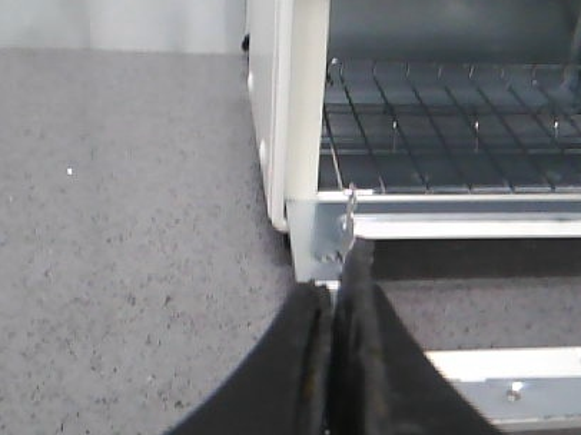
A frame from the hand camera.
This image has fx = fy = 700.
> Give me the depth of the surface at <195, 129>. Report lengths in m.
Approximately 0.588 metres.
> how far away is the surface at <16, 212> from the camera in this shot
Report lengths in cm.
Approximately 46.4 centimetres.
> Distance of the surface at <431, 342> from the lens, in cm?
Approximately 36.6 centimetres.
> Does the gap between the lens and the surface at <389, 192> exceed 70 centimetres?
Nope.
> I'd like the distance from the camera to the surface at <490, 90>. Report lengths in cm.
Approximately 59.7 centimetres.
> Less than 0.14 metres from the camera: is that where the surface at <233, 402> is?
Yep.
